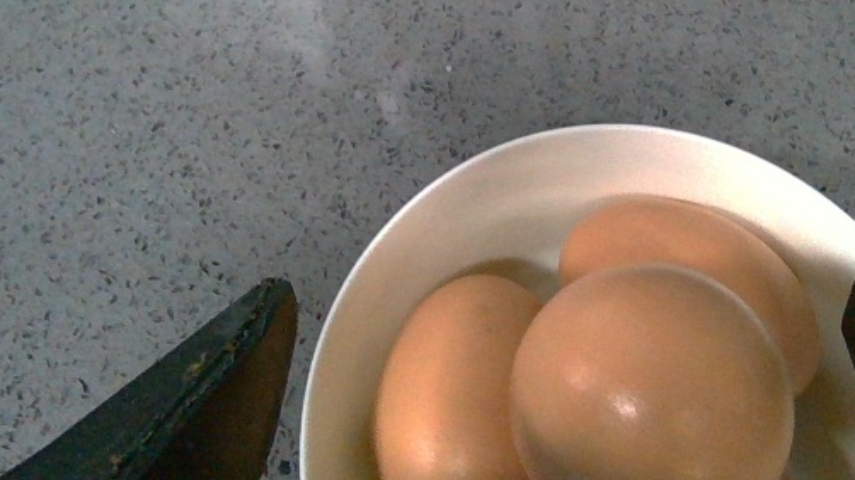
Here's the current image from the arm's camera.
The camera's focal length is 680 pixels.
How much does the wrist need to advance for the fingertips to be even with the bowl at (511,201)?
Roughly 5.1 centimetres.

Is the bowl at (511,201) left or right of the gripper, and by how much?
Left by 0.6 centimetres.

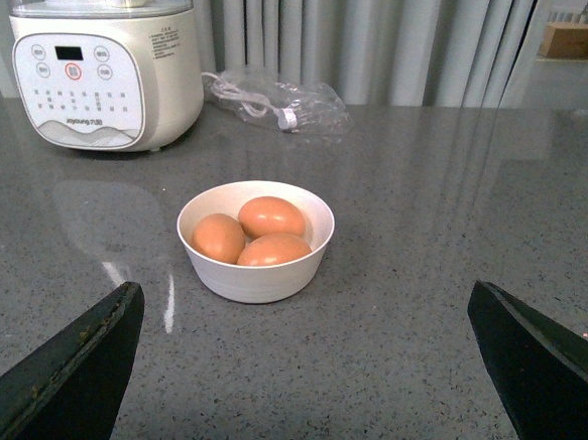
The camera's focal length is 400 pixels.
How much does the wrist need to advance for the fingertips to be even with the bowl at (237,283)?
Roughly 13.6 centimetres.

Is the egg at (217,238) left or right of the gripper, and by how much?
Left by 4.5 centimetres.

